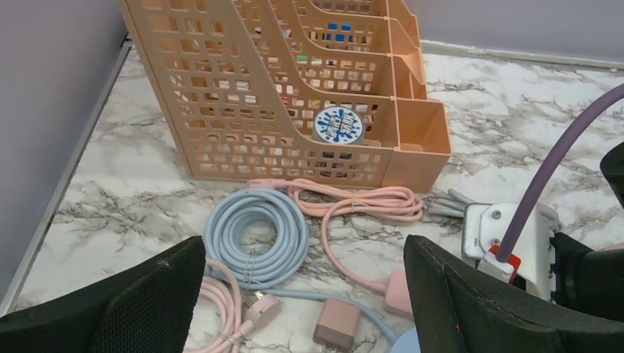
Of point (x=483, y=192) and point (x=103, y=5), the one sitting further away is point (x=103, y=5).
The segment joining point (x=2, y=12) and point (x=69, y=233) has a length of twenty-six centimetres.
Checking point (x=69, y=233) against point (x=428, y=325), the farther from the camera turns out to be point (x=69, y=233).
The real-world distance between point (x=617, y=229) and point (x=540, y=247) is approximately thirty-seven centimetres.
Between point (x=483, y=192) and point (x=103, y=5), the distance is sixty-five centimetres.
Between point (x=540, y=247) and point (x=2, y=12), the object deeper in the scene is point (x=2, y=12).
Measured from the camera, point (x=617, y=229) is fifty centimetres away.
